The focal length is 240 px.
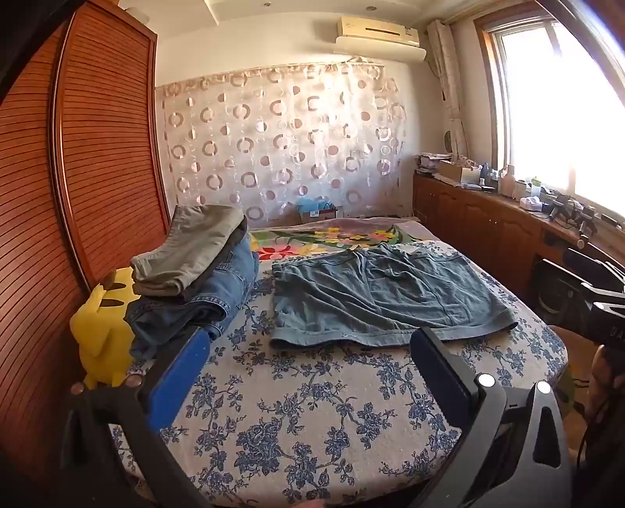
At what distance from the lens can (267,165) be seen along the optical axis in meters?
2.010

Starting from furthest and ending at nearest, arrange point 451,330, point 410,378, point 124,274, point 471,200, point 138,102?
1. point 471,200
2. point 138,102
3. point 124,274
4. point 451,330
5. point 410,378

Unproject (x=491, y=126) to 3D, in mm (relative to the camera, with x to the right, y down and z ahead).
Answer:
(1518, -1125, 1354)

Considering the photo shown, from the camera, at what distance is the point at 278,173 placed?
81.05 inches

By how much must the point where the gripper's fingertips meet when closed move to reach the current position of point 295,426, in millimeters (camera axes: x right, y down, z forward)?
(-16, 139, 76)

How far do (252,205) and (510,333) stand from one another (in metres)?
2.154

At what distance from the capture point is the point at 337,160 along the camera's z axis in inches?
81.37

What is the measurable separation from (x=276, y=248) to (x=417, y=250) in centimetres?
90.3

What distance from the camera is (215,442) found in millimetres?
183

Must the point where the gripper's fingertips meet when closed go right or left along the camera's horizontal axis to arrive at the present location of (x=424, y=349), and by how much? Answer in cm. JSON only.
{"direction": "right", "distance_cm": 4.8}

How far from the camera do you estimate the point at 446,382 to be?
2.70 inches

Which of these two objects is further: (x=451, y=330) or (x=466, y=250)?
(x=466, y=250)

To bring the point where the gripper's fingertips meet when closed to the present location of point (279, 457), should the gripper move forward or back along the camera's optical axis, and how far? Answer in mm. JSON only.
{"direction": "forward", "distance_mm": 43}

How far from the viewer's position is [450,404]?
63 mm

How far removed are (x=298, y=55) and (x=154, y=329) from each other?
7.696 feet

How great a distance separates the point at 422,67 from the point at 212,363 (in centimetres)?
283.9

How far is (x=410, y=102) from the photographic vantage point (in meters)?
1.850

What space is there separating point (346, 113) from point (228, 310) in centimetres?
213.9

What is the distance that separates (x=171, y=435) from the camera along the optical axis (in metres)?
0.181

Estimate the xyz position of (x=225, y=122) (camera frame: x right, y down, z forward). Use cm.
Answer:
(-75.3, -121.3, 178.2)

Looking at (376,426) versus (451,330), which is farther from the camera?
(451,330)

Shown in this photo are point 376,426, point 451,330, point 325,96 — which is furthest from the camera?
point 325,96

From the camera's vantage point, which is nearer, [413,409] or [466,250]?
[413,409]

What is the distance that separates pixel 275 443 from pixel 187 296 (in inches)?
8.02

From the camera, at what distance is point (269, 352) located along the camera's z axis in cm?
30.7

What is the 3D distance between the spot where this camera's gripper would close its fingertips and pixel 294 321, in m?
0.217

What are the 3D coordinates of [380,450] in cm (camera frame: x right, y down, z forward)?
(6.8, 18.5, 17.1)
